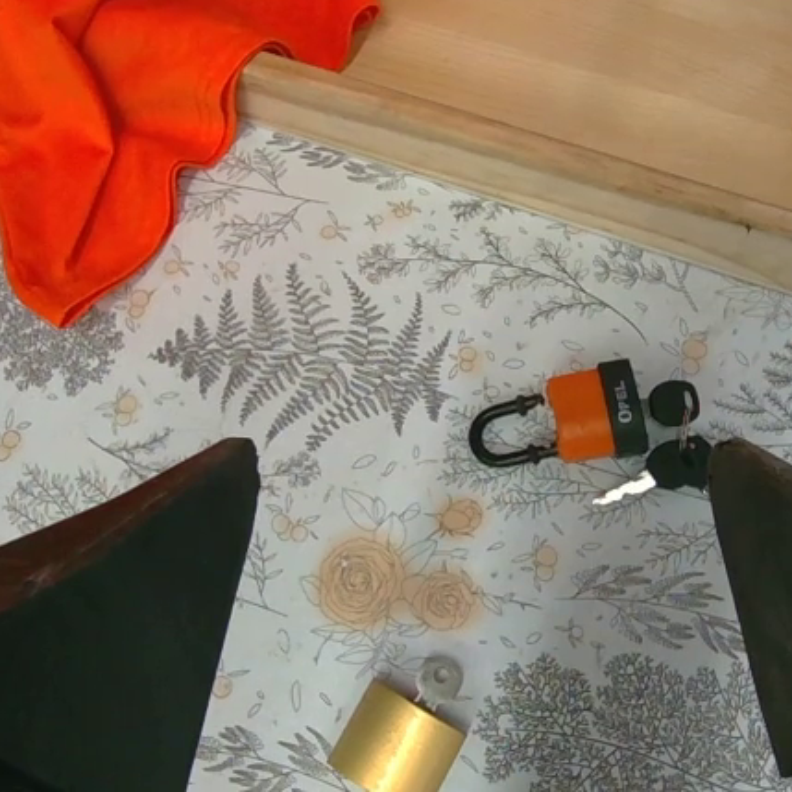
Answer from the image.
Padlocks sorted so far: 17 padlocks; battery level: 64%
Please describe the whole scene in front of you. I'm looking down at a white surface printed with grey ferns, leaves and peach-coloured roses, with my two dark gripper fingers at the left and right. An orange and black padlock with keys lies on the right, and a gold-coloured one sits near the bottom. A bright orange-red cloth hangs over a pale wooden edge at the top left.
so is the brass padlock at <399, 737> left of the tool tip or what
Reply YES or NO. YES
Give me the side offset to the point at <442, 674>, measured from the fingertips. About 2.0 cm left, I think.
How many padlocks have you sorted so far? 17 padlocks
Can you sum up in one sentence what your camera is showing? Two padlocks, some keys and a piece of bright orange-red cloth are on and around a surface with a printed plant pattern, with a wooden edge behind them.
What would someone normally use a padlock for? It is used to lock things such as gates, lockers or boxes.
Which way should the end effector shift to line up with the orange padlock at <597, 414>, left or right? right
